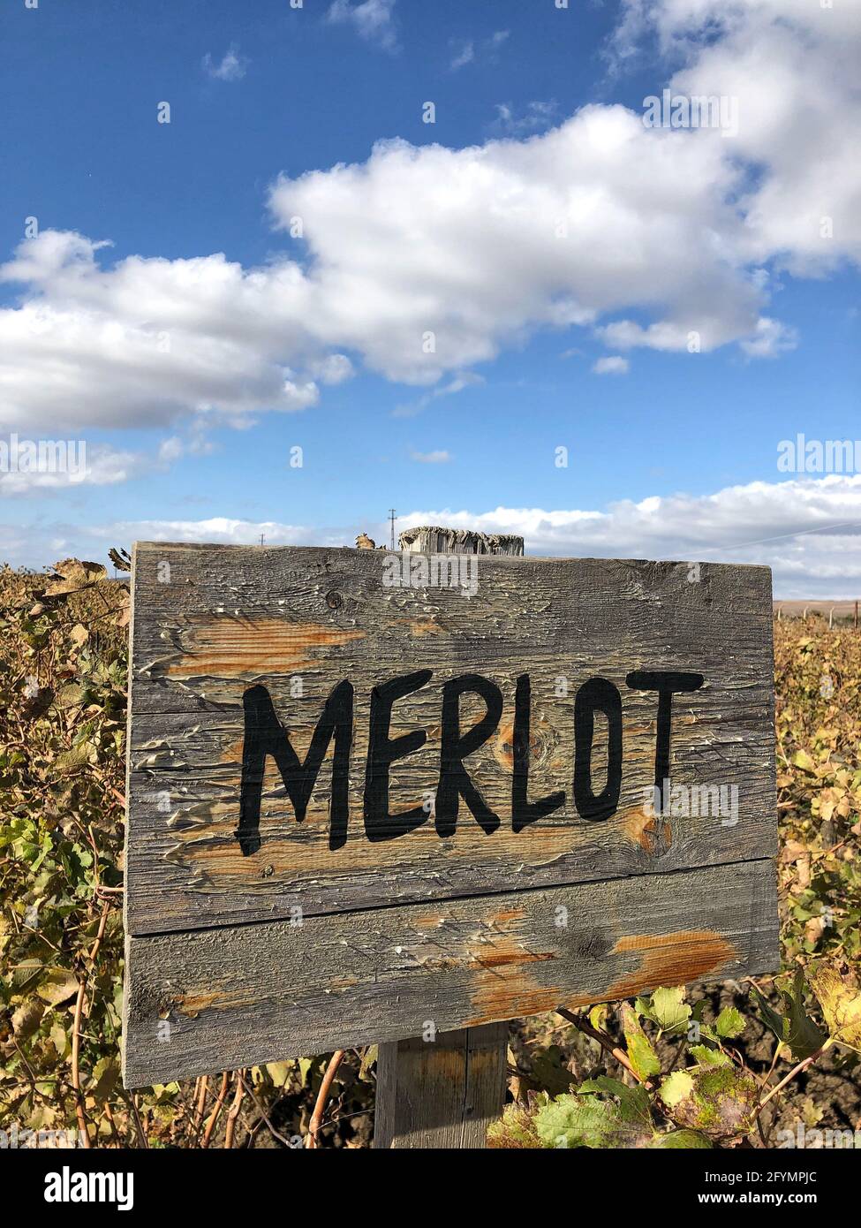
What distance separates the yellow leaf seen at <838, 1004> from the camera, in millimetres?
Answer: around 860 mm
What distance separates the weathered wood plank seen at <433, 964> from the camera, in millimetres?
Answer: around 853 mm
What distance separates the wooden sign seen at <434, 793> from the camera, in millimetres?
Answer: around 855 mm
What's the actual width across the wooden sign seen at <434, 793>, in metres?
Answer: around 0.533 m
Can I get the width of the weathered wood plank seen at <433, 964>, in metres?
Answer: around 0.101 m
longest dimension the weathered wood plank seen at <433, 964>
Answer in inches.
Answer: around 21.0 in
